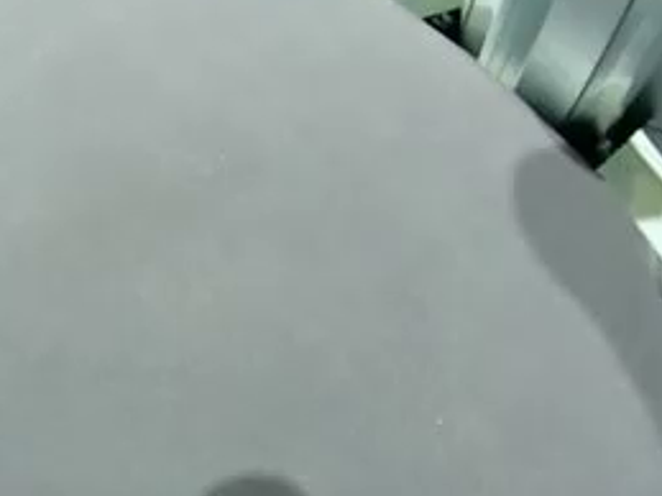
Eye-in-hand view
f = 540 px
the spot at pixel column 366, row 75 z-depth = 47.7 cm
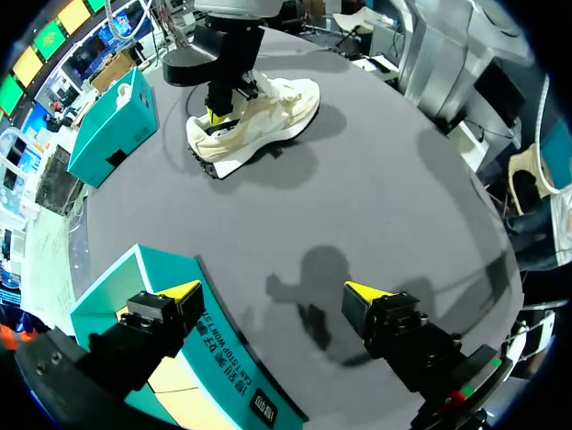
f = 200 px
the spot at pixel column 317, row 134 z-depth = 35.9 cm
